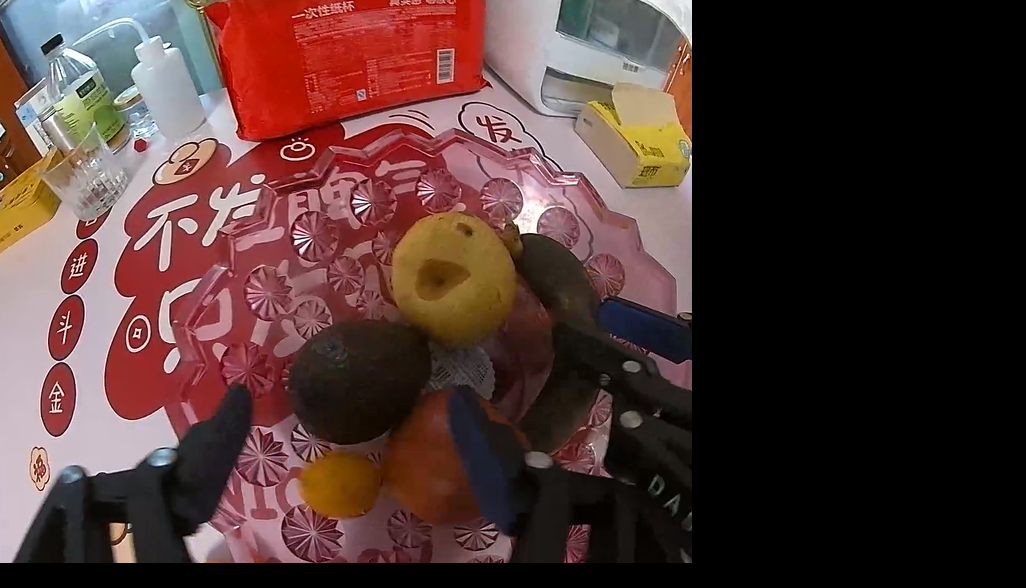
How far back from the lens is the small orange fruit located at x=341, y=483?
Its depth is about 12.2 cm.
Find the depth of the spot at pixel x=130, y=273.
About 25.2 cm.
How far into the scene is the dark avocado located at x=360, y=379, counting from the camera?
It's roughly 13.4 cm from the lens.
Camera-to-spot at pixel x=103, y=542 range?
Roughly 4.7 cm from the viewpoint.
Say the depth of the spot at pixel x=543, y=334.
About 18.7 cm from the camera.
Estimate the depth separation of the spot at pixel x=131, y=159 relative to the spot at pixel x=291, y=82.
Around 8.0 cm, I think.
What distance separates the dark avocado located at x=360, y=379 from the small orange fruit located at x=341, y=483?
Straight line: 4.5 cm.
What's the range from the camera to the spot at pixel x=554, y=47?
It's roughly 23.4 cm from the lens.
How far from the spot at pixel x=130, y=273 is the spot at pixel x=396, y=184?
Somewhere around 22.9 cm.
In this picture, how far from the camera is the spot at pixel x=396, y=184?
20.6 cm.
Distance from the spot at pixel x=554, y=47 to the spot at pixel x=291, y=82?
approx 26.5 cm
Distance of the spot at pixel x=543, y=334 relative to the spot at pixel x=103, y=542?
Approximately 23.3 cm.
